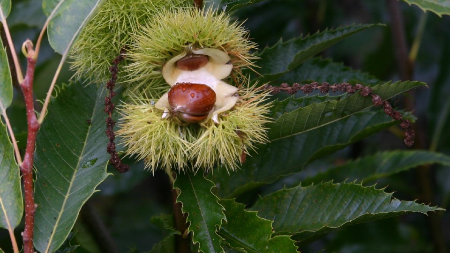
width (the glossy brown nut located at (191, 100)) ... 0.023 meters
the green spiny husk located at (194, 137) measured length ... 0.071 meters
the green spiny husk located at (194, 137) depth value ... 0.404 meters
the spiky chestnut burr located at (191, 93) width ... 0.081 meters
